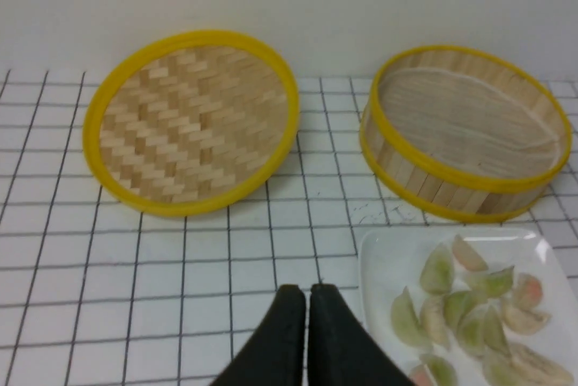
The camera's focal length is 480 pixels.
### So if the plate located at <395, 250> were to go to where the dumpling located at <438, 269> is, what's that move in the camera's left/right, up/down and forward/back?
right by 4.3 centimetres / down by 2.0 centimetres / back by 1.7 centimetres

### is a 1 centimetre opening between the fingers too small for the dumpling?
yes

